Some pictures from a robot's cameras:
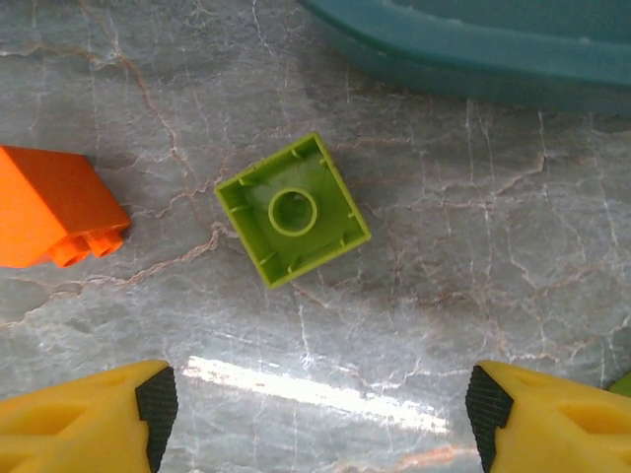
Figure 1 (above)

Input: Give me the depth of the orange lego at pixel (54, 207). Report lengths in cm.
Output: Approx. 10.1 cm.
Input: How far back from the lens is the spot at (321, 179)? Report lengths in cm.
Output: Approx. 10.9 cm.
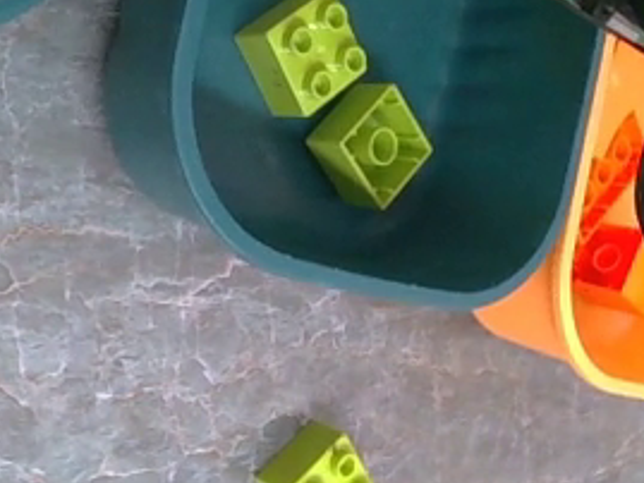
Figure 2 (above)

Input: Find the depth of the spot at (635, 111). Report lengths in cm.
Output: Approx. 43.0 cm.
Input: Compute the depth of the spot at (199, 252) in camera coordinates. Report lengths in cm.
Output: Approx. 31.3 cm.
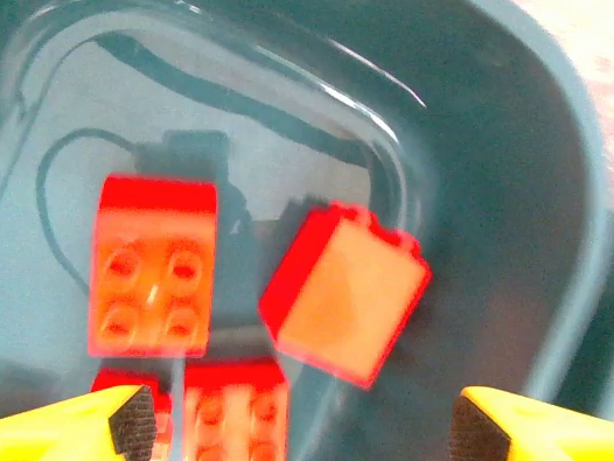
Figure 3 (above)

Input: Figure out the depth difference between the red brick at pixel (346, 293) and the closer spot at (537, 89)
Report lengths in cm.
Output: Approx. 2.6 cm.
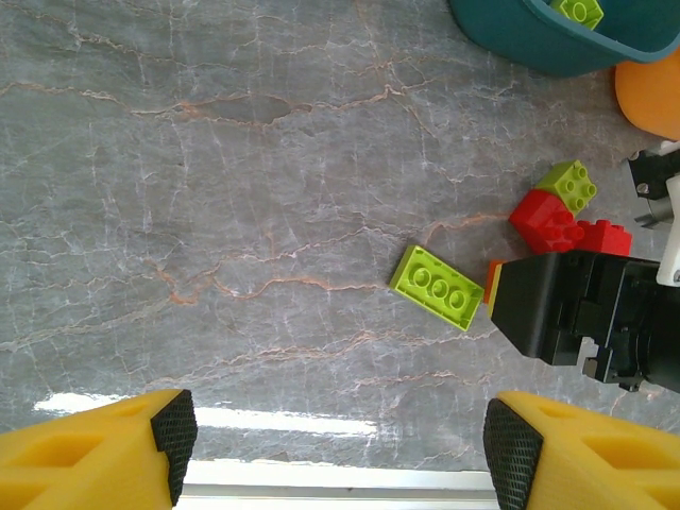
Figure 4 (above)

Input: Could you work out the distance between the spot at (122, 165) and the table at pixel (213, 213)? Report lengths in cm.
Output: Approx. 5.0 cm.
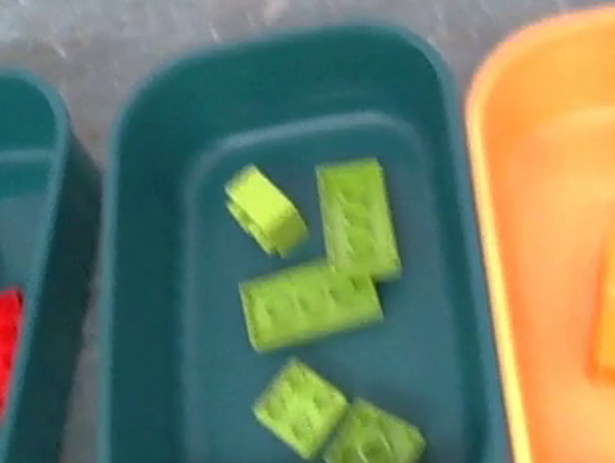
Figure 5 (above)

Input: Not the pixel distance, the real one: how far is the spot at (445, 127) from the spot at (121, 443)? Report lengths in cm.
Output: Approx. 19.9 cm.
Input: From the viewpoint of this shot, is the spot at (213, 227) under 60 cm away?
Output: Yep.
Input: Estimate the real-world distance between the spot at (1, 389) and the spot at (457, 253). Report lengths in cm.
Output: Approx. 23.4 cm.
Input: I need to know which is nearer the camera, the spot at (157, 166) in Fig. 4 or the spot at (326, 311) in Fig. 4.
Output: The spot at (157, 166) in Fig. 4.
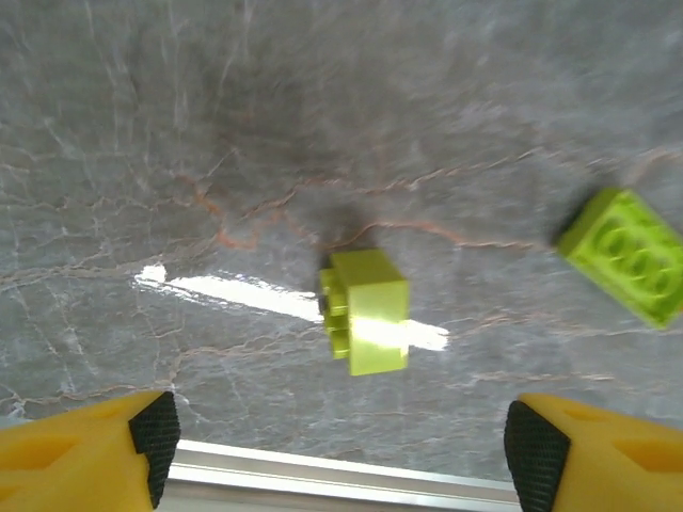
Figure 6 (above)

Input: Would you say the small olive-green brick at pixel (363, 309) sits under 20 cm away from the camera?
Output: Yep.
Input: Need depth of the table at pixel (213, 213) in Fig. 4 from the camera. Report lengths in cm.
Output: Approx. 22.9 cm.
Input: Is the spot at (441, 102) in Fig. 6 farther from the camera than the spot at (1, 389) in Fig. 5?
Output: Nope.
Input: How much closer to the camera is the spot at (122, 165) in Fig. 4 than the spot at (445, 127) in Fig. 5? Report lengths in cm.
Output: 14.9 cm.
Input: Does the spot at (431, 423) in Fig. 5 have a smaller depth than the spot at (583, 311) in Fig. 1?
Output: Nope.
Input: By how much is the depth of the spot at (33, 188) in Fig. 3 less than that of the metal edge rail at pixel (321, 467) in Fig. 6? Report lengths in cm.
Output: 5.8 cm.
